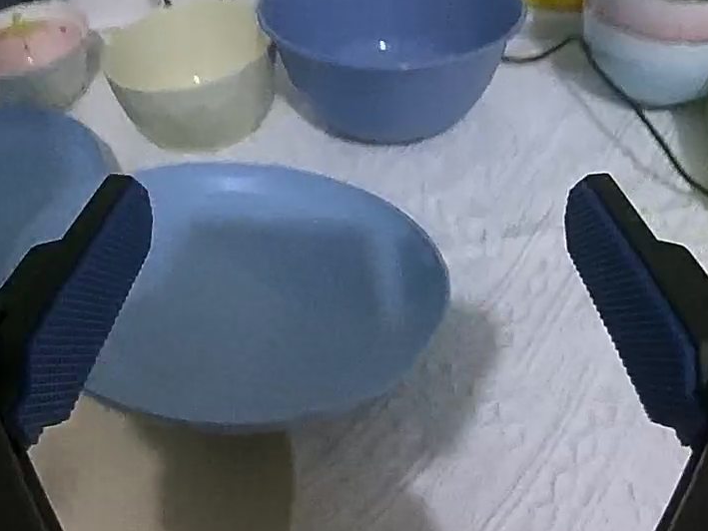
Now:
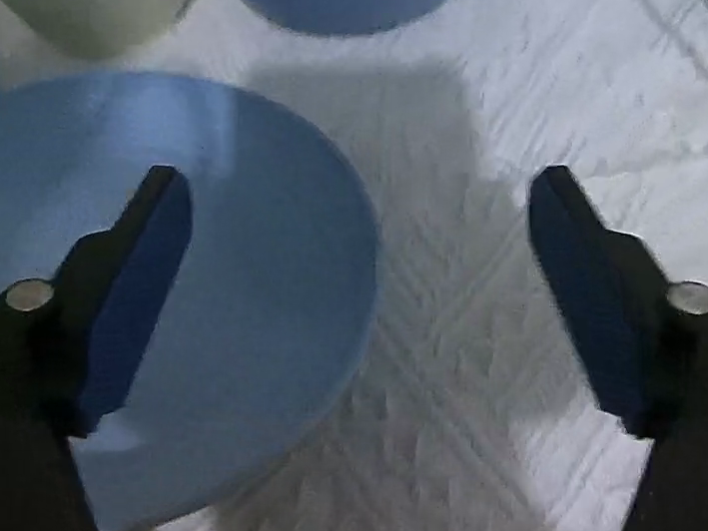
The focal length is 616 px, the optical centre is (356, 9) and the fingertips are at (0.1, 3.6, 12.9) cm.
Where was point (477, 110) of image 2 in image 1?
[486, 193]
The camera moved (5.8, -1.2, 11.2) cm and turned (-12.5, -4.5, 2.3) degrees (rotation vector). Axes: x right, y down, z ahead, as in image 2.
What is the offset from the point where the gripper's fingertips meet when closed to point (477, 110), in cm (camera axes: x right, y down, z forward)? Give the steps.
Match in image 1: (486, 193)
Lens distortion: too large to triangulate
Estimated depth ≈ 23.2 cm
Right of the camera ≈ 4.7 cm
Down from the camera ≈ 3.9 cm
From the fingertips = (right, down, depth) − fingertips = (4.7, 3.9, 23.2) − (0.1, 3.6, 12.9) = (4.6, 0.3, 10.3) cm
Between the fingers? no
